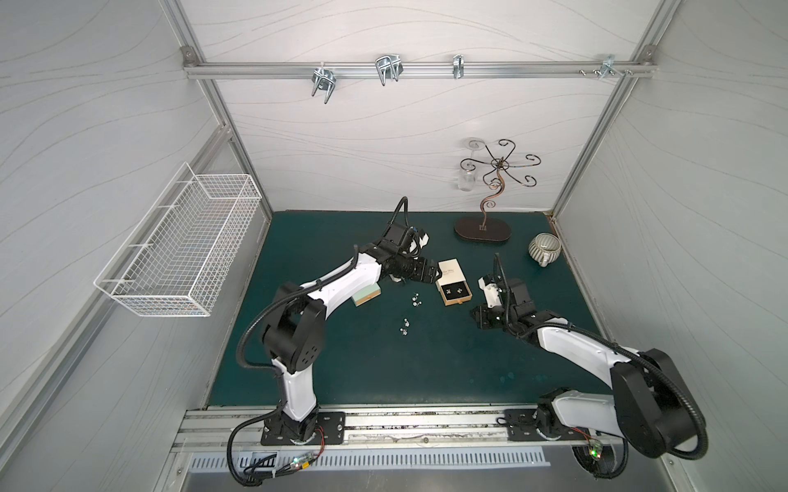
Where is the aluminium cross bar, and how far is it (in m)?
(632, 71), 0.808 m
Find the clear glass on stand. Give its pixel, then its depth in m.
(466, 179), 1.063 m
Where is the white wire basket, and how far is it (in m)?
(178, 260), 0.695 m
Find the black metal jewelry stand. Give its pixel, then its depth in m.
(482, 228), 1.172 m
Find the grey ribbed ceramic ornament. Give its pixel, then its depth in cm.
(545, 247), 111.3 cm
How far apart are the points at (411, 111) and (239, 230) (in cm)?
59.6
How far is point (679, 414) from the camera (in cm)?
42.9
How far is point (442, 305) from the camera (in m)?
0.976
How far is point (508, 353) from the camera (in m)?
0.864
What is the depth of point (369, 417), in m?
0.777
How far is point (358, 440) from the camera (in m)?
0.737
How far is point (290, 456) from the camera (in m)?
0.709
